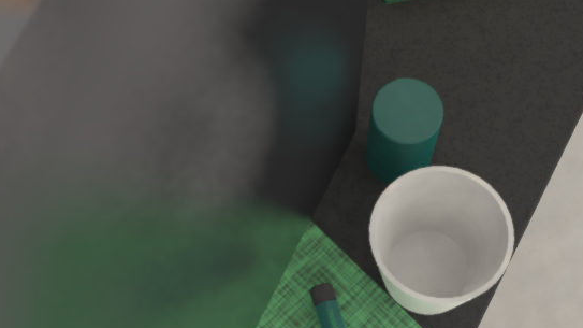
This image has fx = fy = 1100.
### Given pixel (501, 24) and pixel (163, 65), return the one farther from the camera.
Pixel (501, 24).

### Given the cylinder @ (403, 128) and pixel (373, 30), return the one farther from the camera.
Pixel (373, 30).

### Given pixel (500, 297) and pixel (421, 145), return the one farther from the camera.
Pixel (500, 297).

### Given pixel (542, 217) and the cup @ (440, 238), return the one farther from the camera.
Pixel (542, 217).

